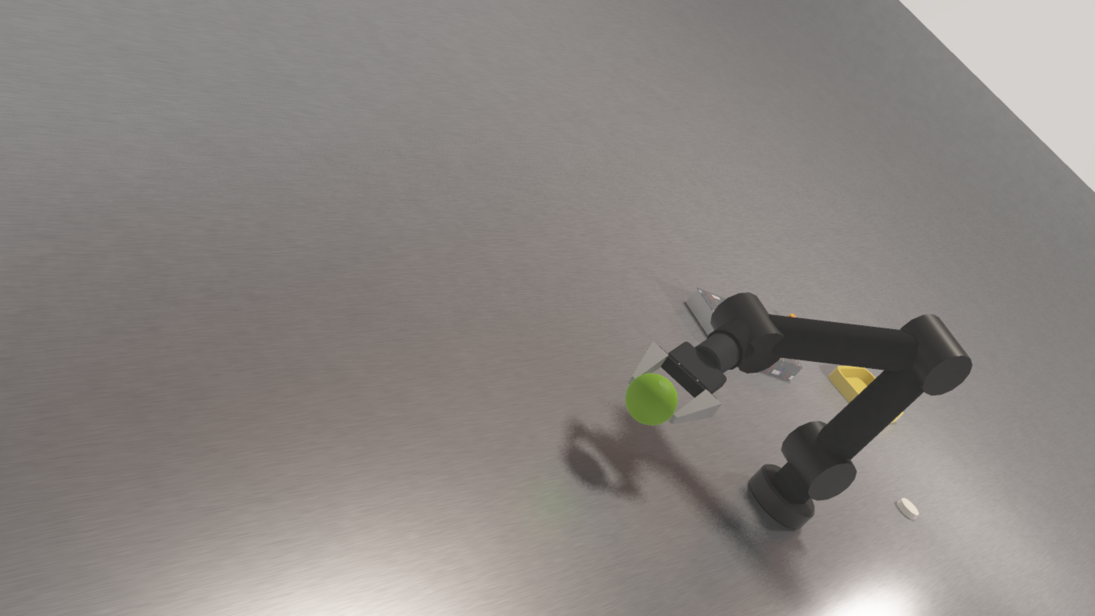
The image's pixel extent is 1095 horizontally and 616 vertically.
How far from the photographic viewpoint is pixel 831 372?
133.19 inches

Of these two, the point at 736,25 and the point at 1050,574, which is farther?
the point at 736,25

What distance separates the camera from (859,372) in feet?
11.32

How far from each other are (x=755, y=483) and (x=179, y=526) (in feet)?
3.85

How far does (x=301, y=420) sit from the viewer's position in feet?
6.63

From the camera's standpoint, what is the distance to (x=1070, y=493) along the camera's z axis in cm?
384.6

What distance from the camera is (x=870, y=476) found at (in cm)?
311.0

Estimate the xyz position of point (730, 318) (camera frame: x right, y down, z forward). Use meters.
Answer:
(0.260, 0.015, 2.619)

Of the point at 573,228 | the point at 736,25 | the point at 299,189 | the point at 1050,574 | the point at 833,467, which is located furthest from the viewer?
the point at 736,25

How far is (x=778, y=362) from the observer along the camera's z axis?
313.9 centimetres

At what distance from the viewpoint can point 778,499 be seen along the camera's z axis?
105.55 inches

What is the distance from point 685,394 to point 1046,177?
4.32m

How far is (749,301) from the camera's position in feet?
8.63

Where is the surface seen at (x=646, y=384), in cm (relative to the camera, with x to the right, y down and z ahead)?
(12.9, 9.9, 241.0)

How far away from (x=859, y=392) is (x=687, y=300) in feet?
1.50

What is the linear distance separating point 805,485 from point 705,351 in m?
0.29

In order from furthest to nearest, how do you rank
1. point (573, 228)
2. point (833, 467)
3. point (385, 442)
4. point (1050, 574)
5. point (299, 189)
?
1. point (1050, 574)
2. point (573, 228)
3. point (833, 467)
4. point (299, 189)
5. point (385, 442)

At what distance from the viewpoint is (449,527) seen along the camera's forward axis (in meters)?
2.06

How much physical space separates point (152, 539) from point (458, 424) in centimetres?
62.4

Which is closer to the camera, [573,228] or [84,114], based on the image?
[84,114]

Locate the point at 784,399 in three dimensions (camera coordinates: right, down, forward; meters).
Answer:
(0.400, 0.153, 3.111)

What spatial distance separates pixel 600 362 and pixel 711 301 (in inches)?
18.71

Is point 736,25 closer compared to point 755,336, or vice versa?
point 755,336
